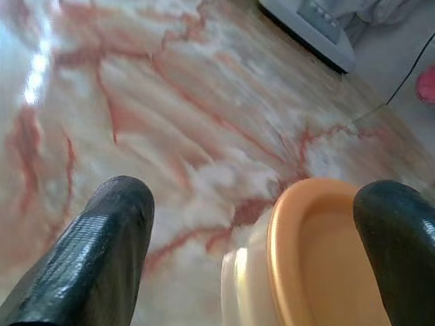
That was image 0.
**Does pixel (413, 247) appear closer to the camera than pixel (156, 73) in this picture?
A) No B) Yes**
B)

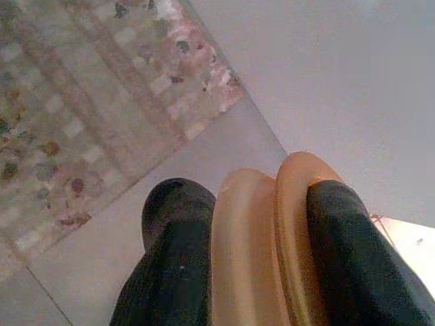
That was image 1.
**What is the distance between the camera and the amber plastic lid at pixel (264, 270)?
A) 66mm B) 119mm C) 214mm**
A)

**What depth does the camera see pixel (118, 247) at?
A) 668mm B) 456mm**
A)

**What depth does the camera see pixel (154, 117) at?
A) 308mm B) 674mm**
B)

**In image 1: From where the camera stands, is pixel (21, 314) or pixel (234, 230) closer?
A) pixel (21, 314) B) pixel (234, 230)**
B)

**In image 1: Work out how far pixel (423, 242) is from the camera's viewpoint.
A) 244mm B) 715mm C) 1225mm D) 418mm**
B)

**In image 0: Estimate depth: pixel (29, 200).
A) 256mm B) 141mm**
B)

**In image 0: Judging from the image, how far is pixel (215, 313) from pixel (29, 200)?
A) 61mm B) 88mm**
B)

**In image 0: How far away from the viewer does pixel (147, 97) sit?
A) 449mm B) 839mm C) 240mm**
C)

